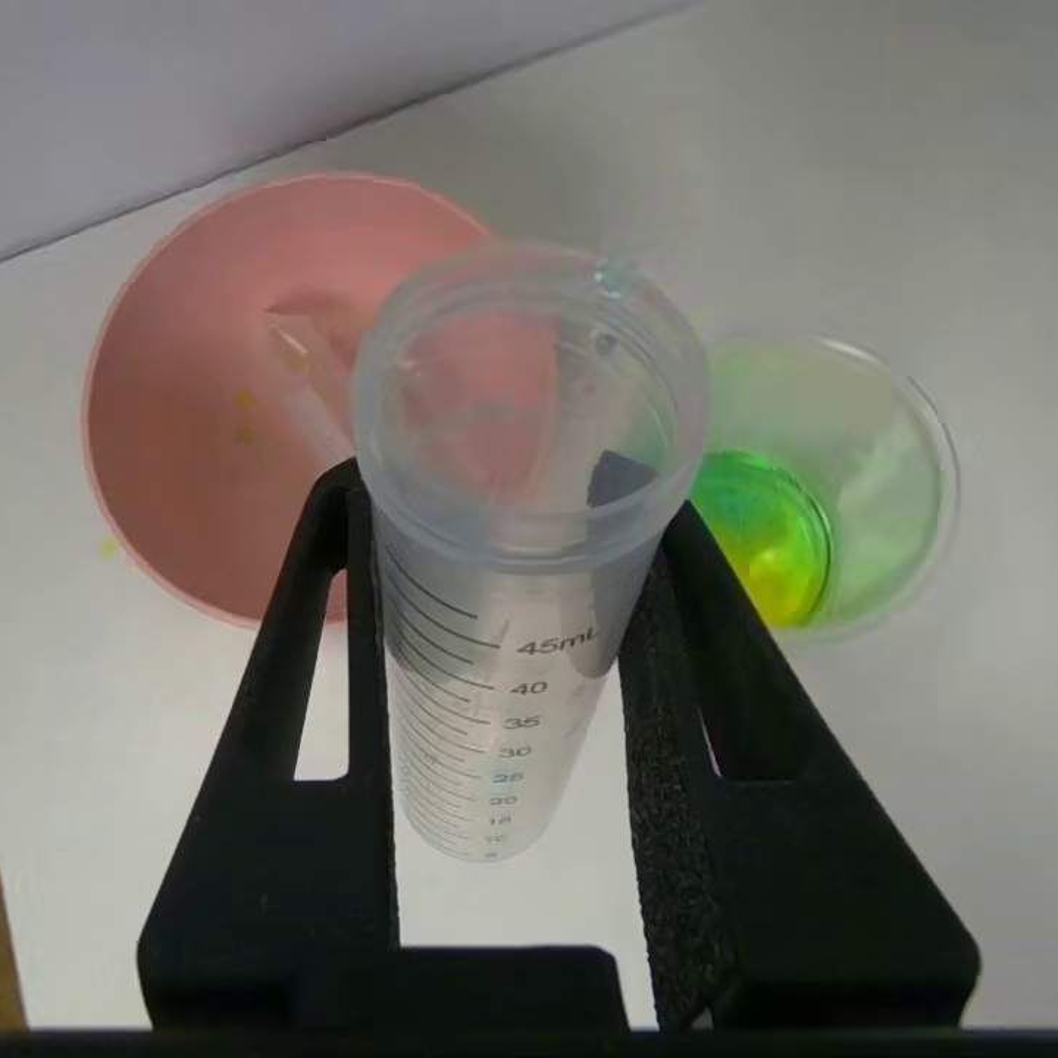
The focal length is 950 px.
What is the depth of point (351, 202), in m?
0.308
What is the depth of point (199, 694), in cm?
36.5
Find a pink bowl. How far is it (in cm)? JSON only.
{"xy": [185, 426], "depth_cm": 34.5}
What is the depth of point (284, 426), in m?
0.360
